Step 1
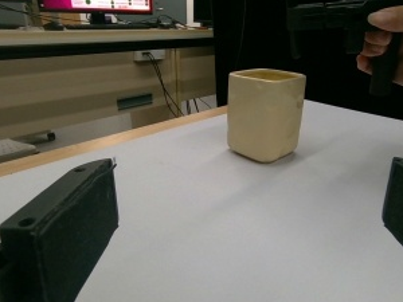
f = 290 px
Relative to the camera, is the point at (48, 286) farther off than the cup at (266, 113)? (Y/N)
N

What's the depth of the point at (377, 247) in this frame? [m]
0.236

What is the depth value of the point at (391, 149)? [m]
0.418

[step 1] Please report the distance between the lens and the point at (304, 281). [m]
0.208

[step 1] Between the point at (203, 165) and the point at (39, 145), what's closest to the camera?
point at (203, 165)

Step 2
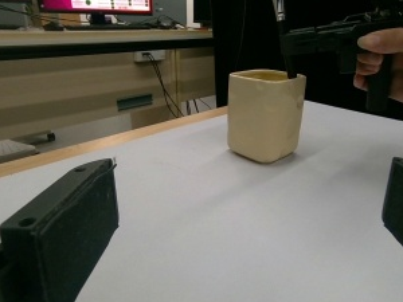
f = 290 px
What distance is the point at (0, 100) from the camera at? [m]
1.232

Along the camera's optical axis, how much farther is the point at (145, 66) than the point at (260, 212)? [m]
1.288

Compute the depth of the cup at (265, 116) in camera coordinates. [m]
0.348

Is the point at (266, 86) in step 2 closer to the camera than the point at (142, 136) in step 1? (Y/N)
Y

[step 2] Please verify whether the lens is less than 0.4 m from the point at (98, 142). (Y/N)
N

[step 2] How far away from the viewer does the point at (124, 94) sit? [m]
1.565

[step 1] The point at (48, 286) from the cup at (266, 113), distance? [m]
0.313

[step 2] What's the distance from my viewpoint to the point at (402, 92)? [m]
0.329

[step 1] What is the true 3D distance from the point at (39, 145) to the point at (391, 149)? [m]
2.067

